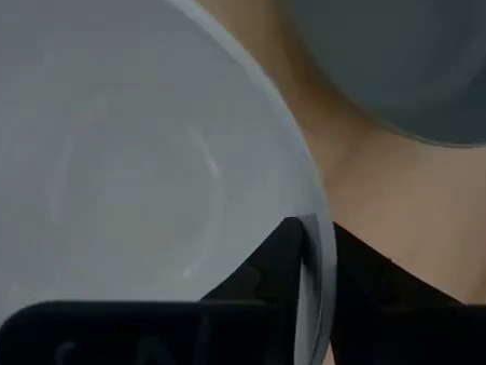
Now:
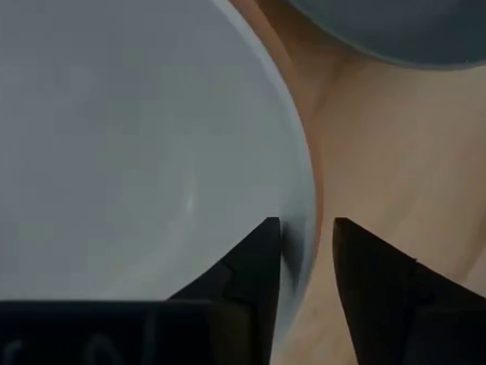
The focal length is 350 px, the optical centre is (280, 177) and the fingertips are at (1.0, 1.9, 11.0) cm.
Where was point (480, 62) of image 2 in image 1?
[479, 143]
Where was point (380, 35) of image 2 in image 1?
[397, 111]
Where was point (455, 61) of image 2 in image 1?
[458, 139]
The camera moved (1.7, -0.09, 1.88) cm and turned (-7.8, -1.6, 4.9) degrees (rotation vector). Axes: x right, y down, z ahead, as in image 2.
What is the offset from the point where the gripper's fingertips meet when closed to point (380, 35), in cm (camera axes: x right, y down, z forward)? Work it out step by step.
Match in image 1: (397, 111)
Lens distortion: small
Without the rotation = (397, 111) rotated by (7.8, 1.6, -4.9) degrees = (404, 48)
Shift in x = 404 - 380 = 24 px
Pixels from centre = 404 - 280 = 124 px
Depth = (focal length · move right - pixels from centre · move ahead) / shift = (350 · 1.7 - 124 · 1.88) / 24 = (595 - 233.12) / 24 = 361.88 / 24 = 15.1 cm
Right of the camera = (x - centre x) · depth / focal length = (380 - 280) · 15.1 / 350 = 4.3 cm
Down from the camera = (y - centre y) · depth / focal length = (35 - 177) · 15.1 / 350 = -6.1 cm
Offset = (right, down, depth) - fingertips = (4.3, -6.1, 15.1) - (1.0, 1.9, 11.0) = (3.3, -8.0, 4.1) cm
Between the fingers? no
